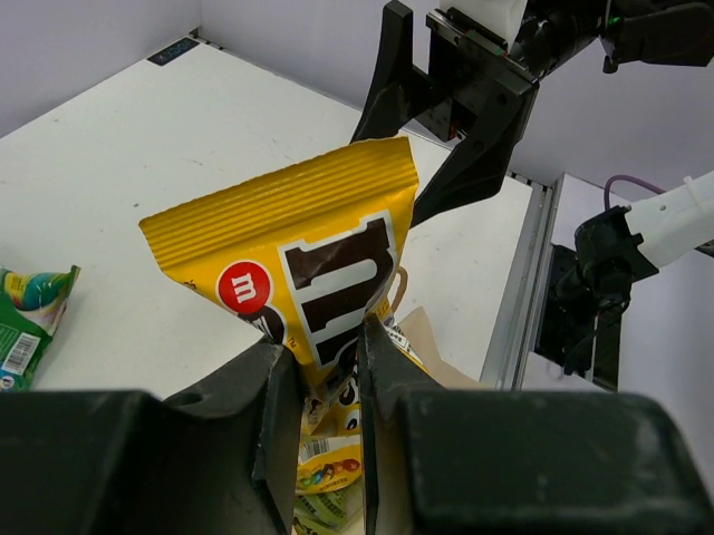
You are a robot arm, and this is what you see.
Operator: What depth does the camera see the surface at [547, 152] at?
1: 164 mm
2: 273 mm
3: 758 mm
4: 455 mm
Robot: 3
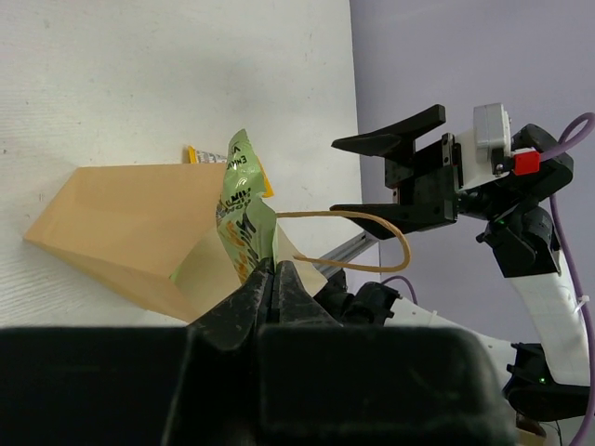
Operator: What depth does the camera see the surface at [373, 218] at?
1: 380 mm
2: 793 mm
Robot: 1
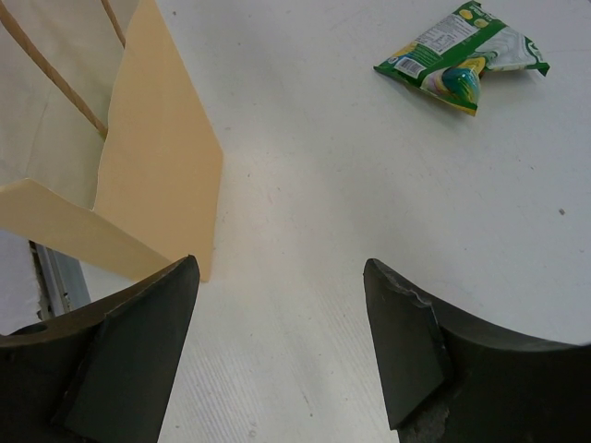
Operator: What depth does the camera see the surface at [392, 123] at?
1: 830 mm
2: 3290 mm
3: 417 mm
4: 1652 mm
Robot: 3
